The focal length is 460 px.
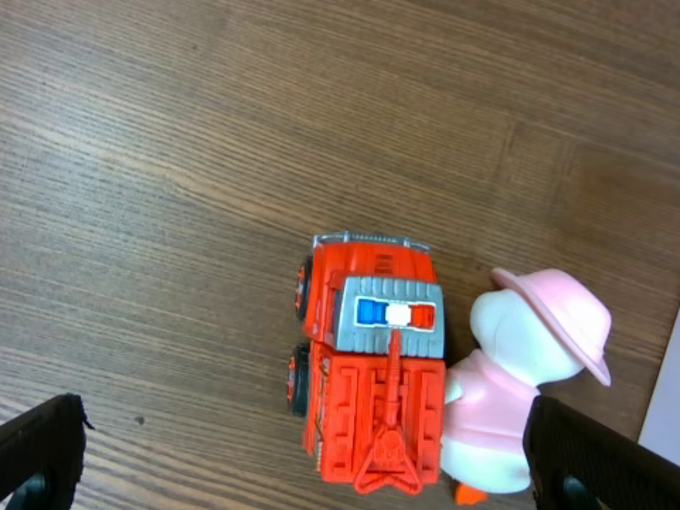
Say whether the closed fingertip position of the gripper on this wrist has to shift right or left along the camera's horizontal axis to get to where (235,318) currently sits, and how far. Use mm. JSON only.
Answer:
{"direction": "left", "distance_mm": 45}

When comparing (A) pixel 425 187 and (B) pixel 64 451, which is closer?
(B) pixel 64 451

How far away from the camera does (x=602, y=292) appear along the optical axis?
0.854ft

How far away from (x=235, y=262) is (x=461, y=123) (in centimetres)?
14.1

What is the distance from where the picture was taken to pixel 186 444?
0.220 meters

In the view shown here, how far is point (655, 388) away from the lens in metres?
0.261

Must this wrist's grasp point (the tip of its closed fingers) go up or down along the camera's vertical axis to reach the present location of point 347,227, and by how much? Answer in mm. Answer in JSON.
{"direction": "up", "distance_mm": 48}

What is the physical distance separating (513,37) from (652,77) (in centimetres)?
8.5

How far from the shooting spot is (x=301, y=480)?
0.748ft

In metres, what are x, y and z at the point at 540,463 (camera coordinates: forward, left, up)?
(0.092, -0.039, -0.041)

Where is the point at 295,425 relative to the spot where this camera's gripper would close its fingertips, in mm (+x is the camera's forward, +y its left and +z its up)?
(134, 15, -52)

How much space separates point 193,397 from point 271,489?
0.197ft

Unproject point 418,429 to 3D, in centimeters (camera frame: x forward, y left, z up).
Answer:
(17.0, -2.8, -6.4)

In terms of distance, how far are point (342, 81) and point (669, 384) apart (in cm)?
23.7

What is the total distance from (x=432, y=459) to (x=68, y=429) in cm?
13.0

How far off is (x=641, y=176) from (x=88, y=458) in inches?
12.89

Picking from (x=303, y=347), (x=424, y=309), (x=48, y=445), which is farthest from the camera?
(x=303, y=347)

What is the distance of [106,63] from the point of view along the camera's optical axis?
223mm

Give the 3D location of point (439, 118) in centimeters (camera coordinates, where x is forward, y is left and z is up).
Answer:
(25.0, -5.3, 7.3)

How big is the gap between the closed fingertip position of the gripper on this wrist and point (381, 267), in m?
0.101

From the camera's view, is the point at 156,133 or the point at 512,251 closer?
the point at 156,133

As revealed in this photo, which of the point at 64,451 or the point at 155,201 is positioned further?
the point at 155,201

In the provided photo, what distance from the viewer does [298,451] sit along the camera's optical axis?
229mm

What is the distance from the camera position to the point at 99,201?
219 mm

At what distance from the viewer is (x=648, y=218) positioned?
0.877 feet

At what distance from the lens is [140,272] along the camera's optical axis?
0.220 metres

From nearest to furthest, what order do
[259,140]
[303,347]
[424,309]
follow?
1. [424,309]
2. [303,347]
3. [259,140]
